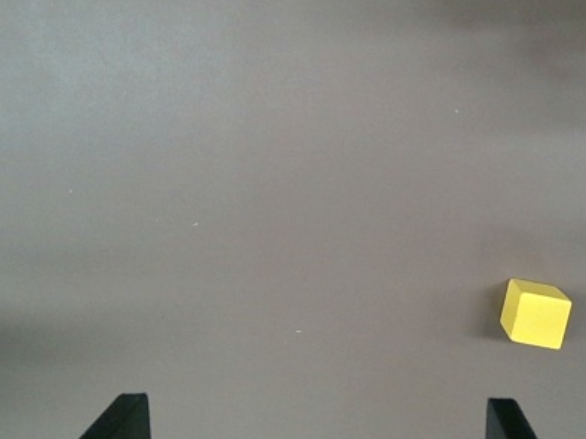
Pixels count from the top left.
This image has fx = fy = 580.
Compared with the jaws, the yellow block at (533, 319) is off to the right.
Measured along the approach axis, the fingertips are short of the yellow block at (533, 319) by 0.363 m.
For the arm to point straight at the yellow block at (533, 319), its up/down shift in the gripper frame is 0.091 m down.
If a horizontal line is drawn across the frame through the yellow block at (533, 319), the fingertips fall below it.
